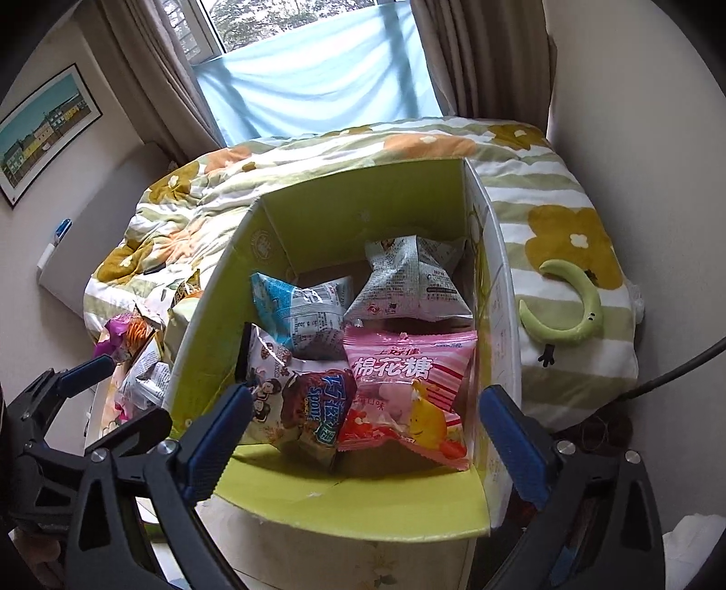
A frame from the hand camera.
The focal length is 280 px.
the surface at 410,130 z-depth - 90 cm
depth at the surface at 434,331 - 25 cm
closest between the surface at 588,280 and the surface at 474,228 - the surface at 474,228
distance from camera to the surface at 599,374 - 37 cm
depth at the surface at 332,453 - 22 cm
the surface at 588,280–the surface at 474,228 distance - 38 cm
